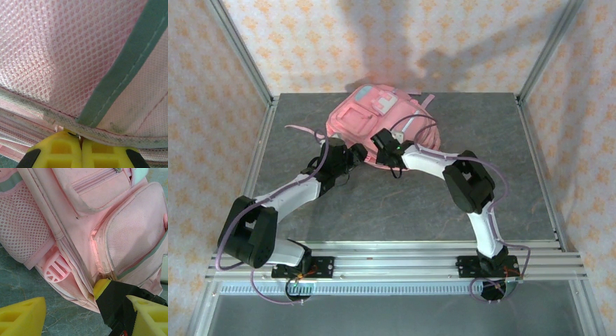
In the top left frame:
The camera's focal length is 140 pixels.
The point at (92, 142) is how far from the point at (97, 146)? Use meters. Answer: about 0.003m
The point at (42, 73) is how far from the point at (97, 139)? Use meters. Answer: about 0.041m
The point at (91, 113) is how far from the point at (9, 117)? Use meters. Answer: about 0.050m
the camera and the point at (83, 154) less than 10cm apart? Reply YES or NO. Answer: YES
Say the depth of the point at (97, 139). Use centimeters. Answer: about 6.7cm
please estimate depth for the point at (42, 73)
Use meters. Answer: about 0.061m
